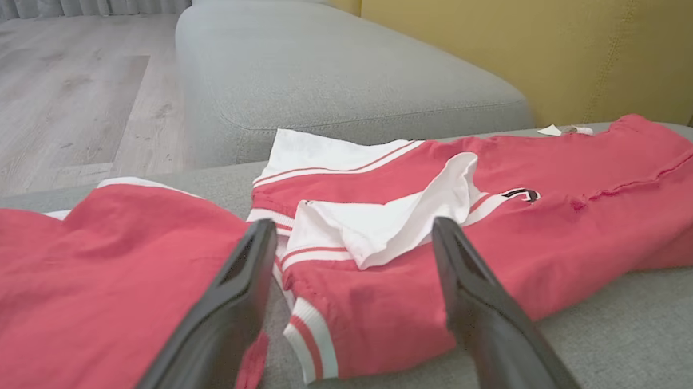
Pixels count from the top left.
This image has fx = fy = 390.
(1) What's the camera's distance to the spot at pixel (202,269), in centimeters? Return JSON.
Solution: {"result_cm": 16.8}
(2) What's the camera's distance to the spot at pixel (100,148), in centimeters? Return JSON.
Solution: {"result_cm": 113.8}
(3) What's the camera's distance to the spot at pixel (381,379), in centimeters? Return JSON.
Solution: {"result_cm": 16.4}
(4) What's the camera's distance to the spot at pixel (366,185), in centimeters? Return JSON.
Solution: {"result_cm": 28.5}
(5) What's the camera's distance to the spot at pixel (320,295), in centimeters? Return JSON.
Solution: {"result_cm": 14.4}
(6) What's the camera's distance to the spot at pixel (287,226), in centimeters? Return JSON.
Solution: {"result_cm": 22.8}
